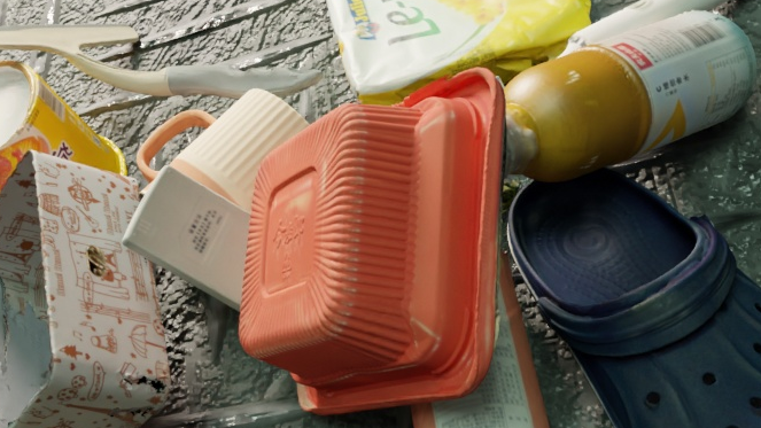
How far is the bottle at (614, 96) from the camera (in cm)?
58.3
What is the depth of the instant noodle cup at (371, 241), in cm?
55.3
